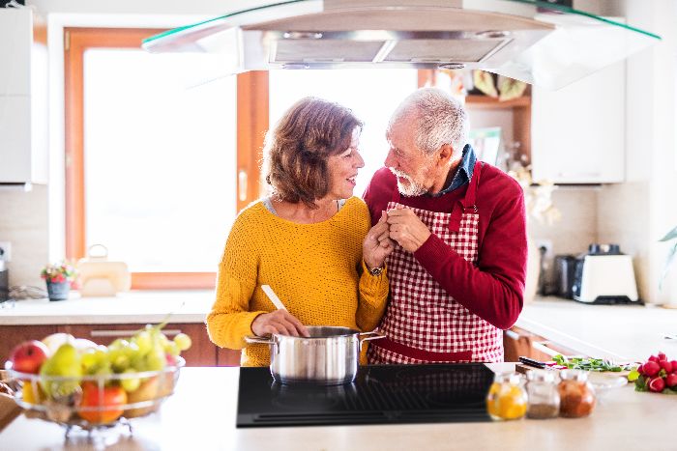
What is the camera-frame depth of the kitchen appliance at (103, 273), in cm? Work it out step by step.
Edge pixels: (75, 271), (129, 271)
Actual size across the view ≈ 24.7 cm
Size in pixels = 129 - 75 = 54 px
Focal length ≈ 800 px
Distance = focal length * actual size / size in pixels = 800 * 24.7 / 54 = 365.9 cm
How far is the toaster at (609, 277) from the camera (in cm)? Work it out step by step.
Edge pixels: (572, 286), (637, 286)
Actual size across the view ≈ 27.7 cm
Size in pixels = 637 - 572 = 65 px
Distance = focal length * actual size / size in pixels = 800 * 27.7 / 65 = 340.9 cm
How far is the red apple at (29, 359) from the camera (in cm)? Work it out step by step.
Edge pixels: (10, 356), (48, 356)
Actual size across the view ≈ 6.3 cm
Size in pixels = 48 - 10 = 38 px
Distance = focal length * actual size / size in pixels = 800 * 6.3 / 38 = 132.6 cm
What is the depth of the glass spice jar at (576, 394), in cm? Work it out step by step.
Edge pixels: (576, 370), (576, 418)
Actual size across the view ≈ 8.7 cm
Size in pixels = 418 - 370 = 48 px
Distance = focal length * actual size / size in pixels = 800 * 8.7 / 48 = 145.0 cm
